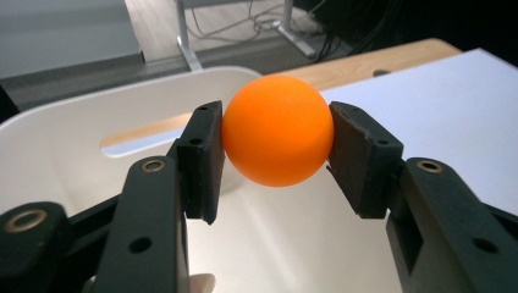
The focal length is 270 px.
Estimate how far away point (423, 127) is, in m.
0.400
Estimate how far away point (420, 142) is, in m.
0.378
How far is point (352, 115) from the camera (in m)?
0.097
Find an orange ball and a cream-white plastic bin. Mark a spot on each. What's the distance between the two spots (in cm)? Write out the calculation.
Orange ball: at (277, 131), depth ~ 9.5 cm
Cream-white plastic bin: at (288, 242), depth ~ 25.1 cm
Gap across the image ~ 9.9 cm
Depth gap = 25.1 - 9.5 = 15.6 cm
Straight-line distance = sqrt(gap across the image**2 + depth gap**2) = sqrt(9.9**2 + 15.6**2) = 18.5 cm
